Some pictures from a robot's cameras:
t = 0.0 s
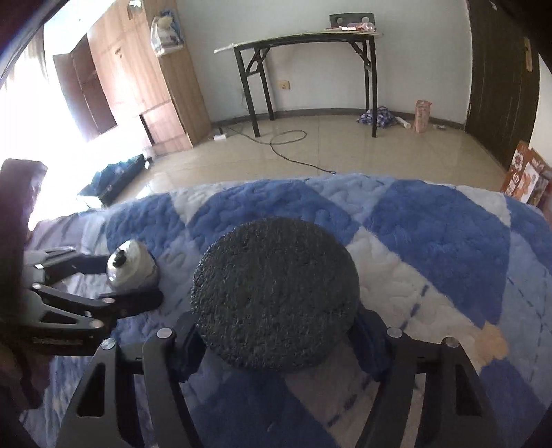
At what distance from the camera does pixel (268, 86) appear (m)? About 1.46 metres.
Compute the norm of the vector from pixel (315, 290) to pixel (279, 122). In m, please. 1.77 metres or so.
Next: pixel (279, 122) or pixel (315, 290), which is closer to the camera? Pretty sure it's pixel (315, 290).
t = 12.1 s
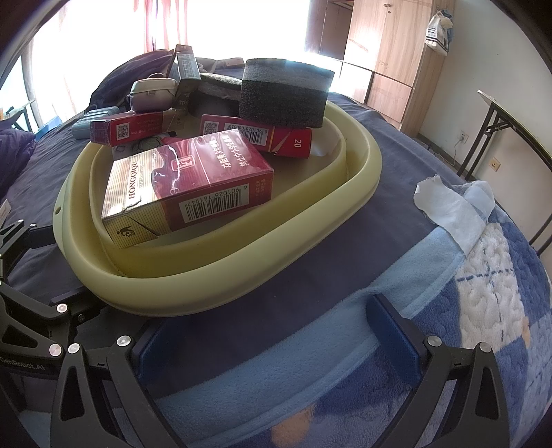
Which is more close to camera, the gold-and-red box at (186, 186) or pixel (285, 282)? Going with the gold-and-red box at (186, 186).
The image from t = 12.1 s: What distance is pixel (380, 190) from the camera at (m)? It's 0.20 metres away.
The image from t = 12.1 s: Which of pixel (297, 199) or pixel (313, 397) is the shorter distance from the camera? Pixel (313, 397) is closest.
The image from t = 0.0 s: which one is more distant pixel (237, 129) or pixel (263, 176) Pixel (237, 129), by depth.
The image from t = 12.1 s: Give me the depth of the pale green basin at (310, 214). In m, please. Approximately 0.11 metres.
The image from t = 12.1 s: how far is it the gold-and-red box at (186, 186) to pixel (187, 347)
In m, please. Around 0.09 metres, point to point.
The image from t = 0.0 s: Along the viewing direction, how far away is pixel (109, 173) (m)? About 1.31 metres.
